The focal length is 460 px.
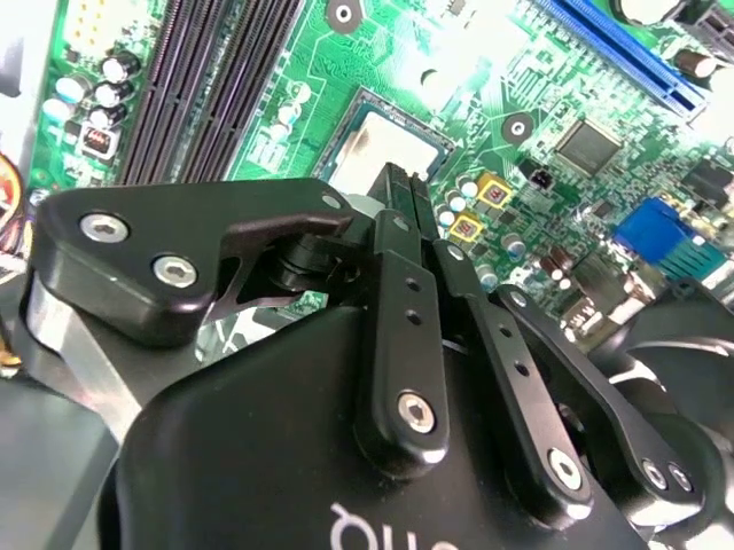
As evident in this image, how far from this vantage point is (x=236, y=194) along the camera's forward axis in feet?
0.321

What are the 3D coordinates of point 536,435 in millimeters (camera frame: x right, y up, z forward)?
(28, -27, 75)

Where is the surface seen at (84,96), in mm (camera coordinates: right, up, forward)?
(-96, 60, 154)

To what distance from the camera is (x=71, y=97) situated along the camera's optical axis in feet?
0.501

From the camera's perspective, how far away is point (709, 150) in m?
0.177

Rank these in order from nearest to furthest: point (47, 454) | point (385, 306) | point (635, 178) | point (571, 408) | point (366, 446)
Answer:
point (366, 446) → point (385, 306) → point (571, 408) → point (635, 178) → point (47, 454)

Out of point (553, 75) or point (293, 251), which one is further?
point (553, 75)

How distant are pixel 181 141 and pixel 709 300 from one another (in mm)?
186

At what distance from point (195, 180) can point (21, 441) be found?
0.530 ft

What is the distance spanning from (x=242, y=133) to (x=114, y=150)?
49mm

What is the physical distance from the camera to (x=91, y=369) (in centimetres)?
6.8

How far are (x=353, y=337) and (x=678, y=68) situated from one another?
0.155 meters

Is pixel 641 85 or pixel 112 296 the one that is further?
pixel 641 85

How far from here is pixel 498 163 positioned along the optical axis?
0.586 feet

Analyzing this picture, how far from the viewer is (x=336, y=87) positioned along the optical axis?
161 millimetres

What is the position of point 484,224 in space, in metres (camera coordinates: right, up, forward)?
(0.051, 0.021, 0.195)

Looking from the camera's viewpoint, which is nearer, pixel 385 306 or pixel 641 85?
pixel 385 306

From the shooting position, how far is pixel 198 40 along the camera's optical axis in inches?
5.76

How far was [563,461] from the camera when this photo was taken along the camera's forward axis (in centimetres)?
7.3

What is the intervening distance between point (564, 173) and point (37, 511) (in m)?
0.270

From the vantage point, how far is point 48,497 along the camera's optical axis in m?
0.206

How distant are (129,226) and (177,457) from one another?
40 mm

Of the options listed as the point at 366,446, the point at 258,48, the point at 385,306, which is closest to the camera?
the point at 366,446
